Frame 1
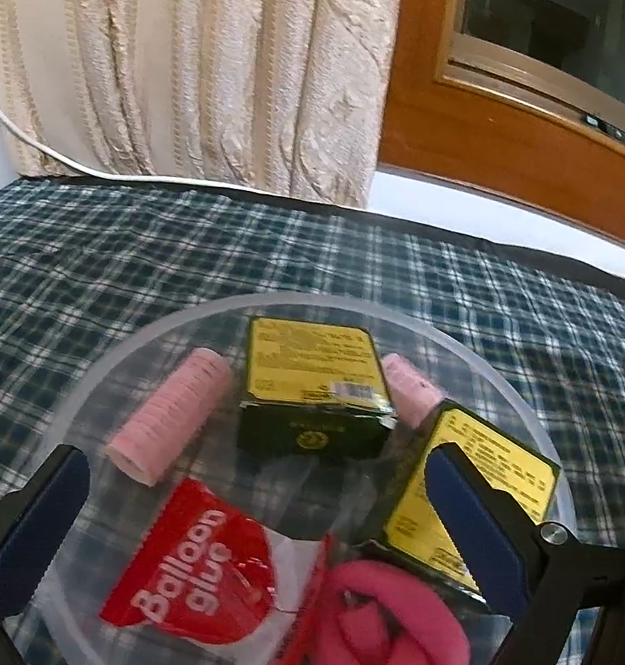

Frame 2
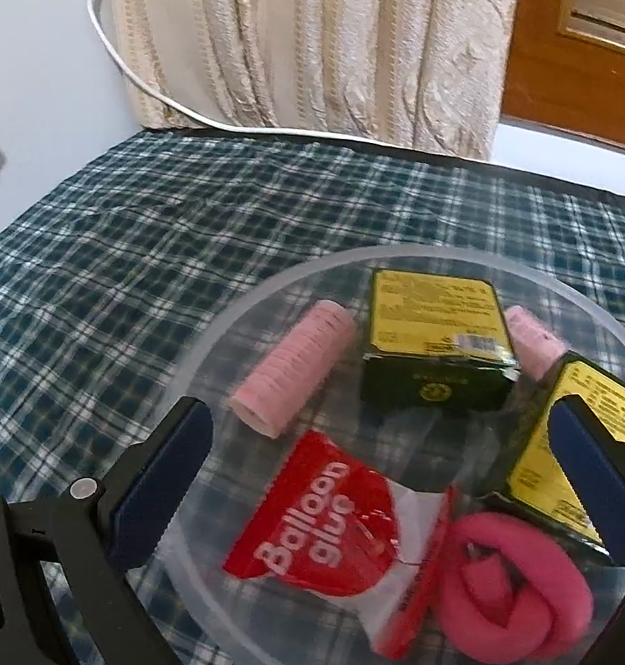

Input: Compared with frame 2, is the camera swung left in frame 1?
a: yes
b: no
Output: b
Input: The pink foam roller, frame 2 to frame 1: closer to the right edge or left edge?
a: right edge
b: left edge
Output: b
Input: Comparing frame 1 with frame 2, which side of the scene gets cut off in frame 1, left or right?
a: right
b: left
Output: b
